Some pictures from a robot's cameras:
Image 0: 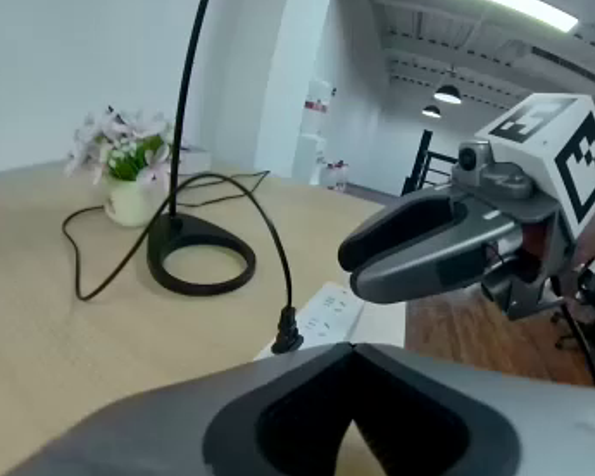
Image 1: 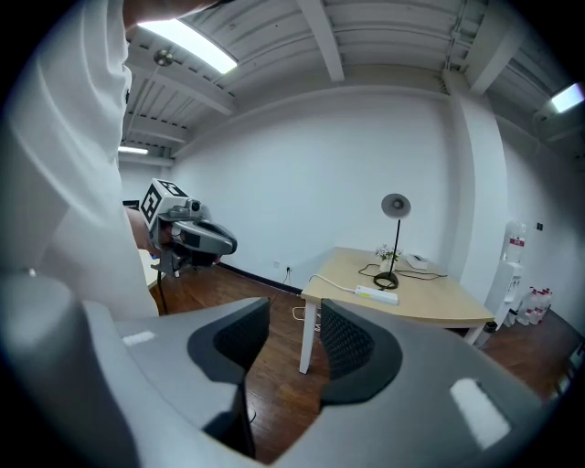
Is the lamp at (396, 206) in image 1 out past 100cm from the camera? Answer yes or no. No
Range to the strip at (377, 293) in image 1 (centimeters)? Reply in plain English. In camera coordinates, the strip at (377, 293) in image 1 has a depth of 53.4cm.
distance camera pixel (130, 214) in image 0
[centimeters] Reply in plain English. The distance from the camera to pixel (130, 214) in image 0 is 39.5cm.
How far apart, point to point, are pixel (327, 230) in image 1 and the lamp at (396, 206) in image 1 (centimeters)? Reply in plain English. The estimated distance from the lamp at (396, 206) in image 1 to pixel (327, 230) in image 1 is 89.7cm.
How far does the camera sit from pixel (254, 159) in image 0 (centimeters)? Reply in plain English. Looking through the camera, pixel (254, 159) in image 0 is about 116.1cm away.
